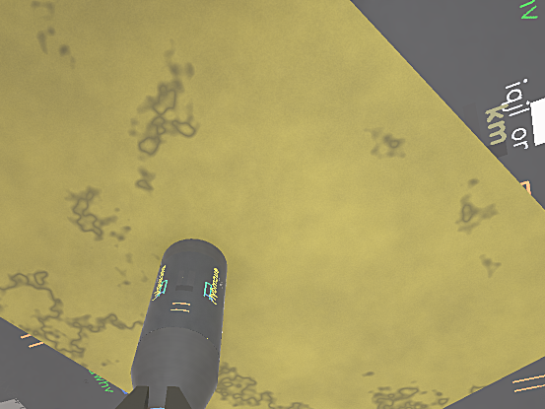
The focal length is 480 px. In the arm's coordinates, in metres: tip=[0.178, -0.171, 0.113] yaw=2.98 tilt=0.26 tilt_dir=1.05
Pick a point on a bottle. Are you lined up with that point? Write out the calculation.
Bottle: pixel (180, 334)
Going straight down, the gripper lands at: (204, 169)
Gap right in the picture ≈ -0.002 m
Gap up in the picture ≈ -0.050 m
Picture right, in the arm's axes = (cos(yaw), sin(yaw)) = (cos(2.98), sin(2.98)) = (-0.987, 0.161)
Picture up, in the arm's axes = (-sin(yaw), cos(yaw)) = (-0.161, -0.987)
Move = gap right * picture right + gap up * picture up = -0.002 * (-0.987, 0.161) + (-0.050) * (-0.161, -0.987) = (0.010, 0.049) m
New position = tip + move = (0.178, -0.171) + (0.010, 0.049) = (0.188, -0.122) m
Length of the move = sqrt(0.010^2 + 0.049^2) = 0.050 m
Lined up (within 0.02 m)? 0.050 >= 0.02, so no
